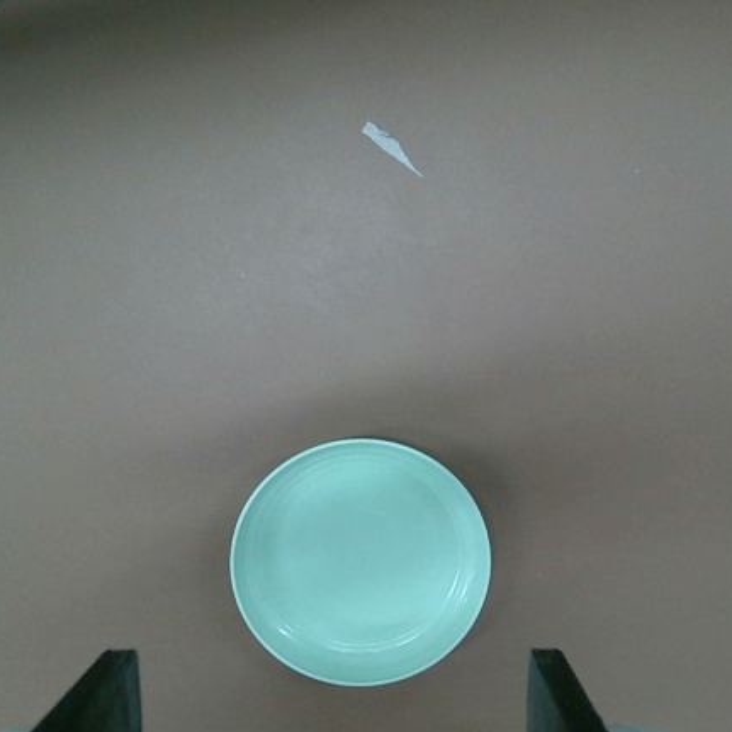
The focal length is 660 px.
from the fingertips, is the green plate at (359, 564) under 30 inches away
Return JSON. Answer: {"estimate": true}
